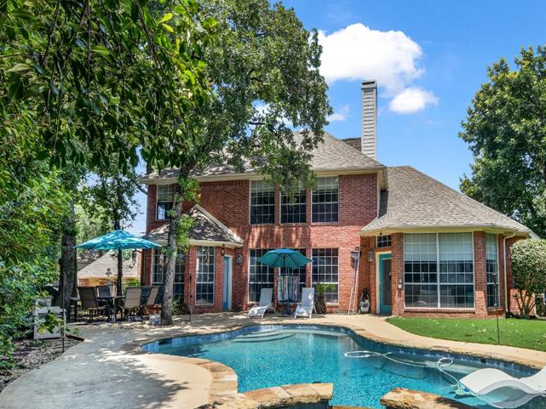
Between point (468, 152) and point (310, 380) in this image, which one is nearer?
point (310, 380)

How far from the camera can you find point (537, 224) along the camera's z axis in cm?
1893

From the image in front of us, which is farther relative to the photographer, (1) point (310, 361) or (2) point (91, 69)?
(1) point (310, 361)

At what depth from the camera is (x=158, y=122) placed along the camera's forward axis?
3.27 m

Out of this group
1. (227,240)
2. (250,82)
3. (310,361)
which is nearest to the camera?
(310,361)

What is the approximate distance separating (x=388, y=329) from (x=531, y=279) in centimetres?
638

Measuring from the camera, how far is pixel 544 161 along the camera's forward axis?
2126 cm

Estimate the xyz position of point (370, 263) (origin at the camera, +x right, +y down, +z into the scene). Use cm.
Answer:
(400, 241, 1515)

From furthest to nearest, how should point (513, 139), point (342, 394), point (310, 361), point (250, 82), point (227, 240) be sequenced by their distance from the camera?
point (513, 139)
point (227, 240)
point (250, 82)
point (310, 361)
point (342, 394)

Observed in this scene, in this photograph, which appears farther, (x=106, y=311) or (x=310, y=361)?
(x=106, y=311)

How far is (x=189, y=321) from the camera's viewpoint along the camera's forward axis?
1293 cm

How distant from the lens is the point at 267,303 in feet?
49.3

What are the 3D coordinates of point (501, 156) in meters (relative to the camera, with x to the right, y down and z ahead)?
(13.76, -2.91, 21.93)

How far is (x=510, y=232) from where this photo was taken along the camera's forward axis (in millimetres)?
13089

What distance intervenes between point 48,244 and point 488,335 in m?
9.21

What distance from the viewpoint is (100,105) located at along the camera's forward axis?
2789 mm

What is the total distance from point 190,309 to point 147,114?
36.8 feet

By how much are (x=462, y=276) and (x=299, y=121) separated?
799 cm

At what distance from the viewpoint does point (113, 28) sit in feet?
8.84

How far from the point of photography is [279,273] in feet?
52.1

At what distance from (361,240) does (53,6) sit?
13.4 m

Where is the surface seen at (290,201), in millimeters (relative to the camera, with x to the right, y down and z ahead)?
(822, -75, 16288)

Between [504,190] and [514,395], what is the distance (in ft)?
65.9
